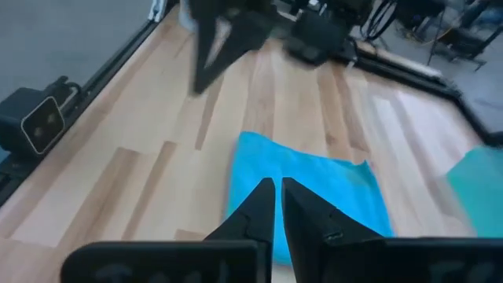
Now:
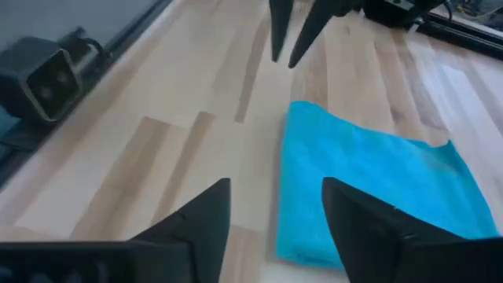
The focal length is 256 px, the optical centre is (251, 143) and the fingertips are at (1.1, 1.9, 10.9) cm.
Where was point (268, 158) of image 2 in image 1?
[220, 179]
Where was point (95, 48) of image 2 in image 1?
[76, 89]
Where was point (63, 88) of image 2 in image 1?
[52, 128]
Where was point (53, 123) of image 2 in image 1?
[41, 155]
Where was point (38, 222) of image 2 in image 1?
[30, 235]
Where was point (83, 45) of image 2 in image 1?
[67, 89]
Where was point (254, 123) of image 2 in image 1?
[209, 150]
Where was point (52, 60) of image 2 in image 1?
[43, 106]
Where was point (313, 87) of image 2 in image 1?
[262, 119]
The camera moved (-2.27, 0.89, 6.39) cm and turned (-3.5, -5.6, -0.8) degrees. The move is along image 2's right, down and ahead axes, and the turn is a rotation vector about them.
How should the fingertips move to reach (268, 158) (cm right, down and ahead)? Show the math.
In image 1: (220, 179)
Lens distortion: small
With the camera's turn undone = (220, 179) rotated by (3.5, 5.6, 0.8) degrees = (245, 163)
Shift in x = 245 - 268 = -23 px
Pixels from centre = 245 - 251 = -6 px
Depth = (focal length · move right - pixels from centre · move ahead) / shift = (256 · (-2.27) - (-6) · 6.39) / (-23) = (-581.12 - (-38.34)) / (-23) = -542.78 / (-23) = 23.6 cm
Right of the camera = (x - centre x) · depth / focal length = (268 - 251) · 23.6 / 256 = 1.6 cm
Down from the camera = (y - centre y) · depth / focal length = (158 - 143) · 23.6 / 256 = 1.4 cm
Offset = (right, down, depth) - fingertips = (1.6, 1.4, 23.6) - (1.1, 1.9, 10.9) = (0.5, -0.5, 12.7) cm
Between the fingers? no
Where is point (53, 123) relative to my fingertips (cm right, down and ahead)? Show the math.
In image 1: (41, 155)
Lens distortion: small
With the camera's turn undone = (41, 155) rotated by (3.5, 5.6, 0.8) degrees = (80, 136)
Shift in x = 80 - 53 = 27 px
Pixels from centre = 80 - 251 = -171 px
Depth = (focal length · move right - pixels from centre · move ahead) / shift = (256 · (-2.27) - (-171) · 6.39) / 27 = (-581.12 - (-1092.69)) / 27 = 511.57 / 27 = 18.9 cm
Right of the camera ≈ -14.9 cm
Down from the camera ≈ -1.5 cm
Offset = (right, down, depth) - fingertips = (-14.9, -1.5, 18.9) - (1.1, 1.9, 10.9) = (-16.0, -3.4, 8.0) cm
Between the fingers? no
